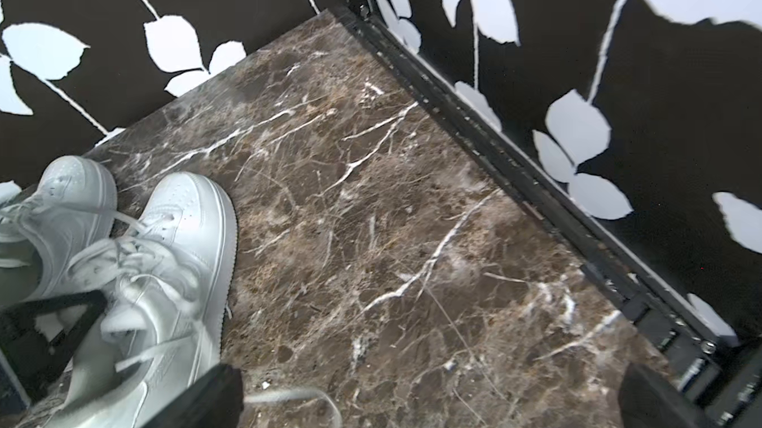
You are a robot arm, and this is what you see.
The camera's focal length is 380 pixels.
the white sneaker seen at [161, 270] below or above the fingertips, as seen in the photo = above
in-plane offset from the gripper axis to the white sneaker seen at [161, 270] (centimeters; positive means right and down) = (-26.4, 16.7)
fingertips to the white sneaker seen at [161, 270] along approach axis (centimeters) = 22.3
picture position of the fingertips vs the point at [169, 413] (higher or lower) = higher
